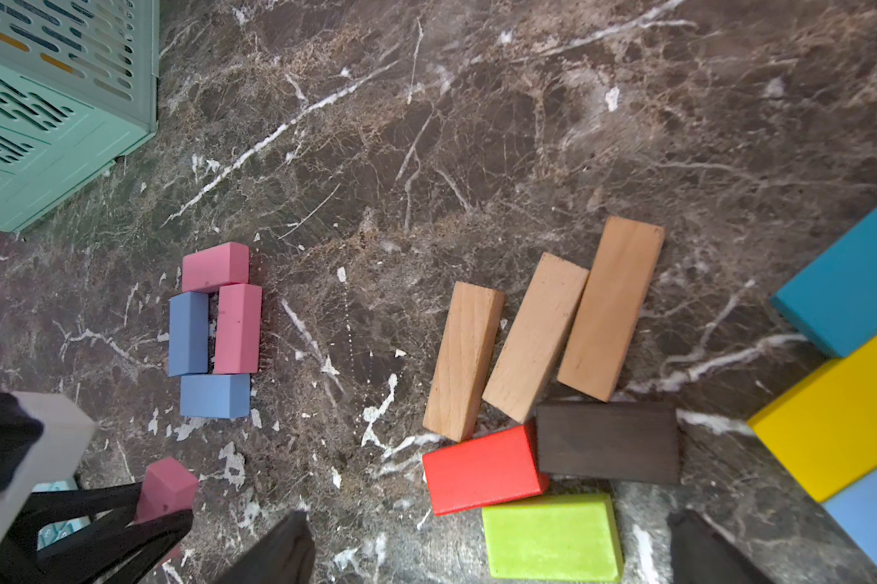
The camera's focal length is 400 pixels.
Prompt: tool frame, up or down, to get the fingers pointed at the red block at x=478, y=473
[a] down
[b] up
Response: a

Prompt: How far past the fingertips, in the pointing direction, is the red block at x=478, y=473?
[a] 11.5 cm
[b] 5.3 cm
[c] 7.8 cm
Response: c

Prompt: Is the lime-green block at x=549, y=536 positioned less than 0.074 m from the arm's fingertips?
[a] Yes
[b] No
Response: b

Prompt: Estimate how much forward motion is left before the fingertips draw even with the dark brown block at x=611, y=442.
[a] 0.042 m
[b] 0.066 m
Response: b

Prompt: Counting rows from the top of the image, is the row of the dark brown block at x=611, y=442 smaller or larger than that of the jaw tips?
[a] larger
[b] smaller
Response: b

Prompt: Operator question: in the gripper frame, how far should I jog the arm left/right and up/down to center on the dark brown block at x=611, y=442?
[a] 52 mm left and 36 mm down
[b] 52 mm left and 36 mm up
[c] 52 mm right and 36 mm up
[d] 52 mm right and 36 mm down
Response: d

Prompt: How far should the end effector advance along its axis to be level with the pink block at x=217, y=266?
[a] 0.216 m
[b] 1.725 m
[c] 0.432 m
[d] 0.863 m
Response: a

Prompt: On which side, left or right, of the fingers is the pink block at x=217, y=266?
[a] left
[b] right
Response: a

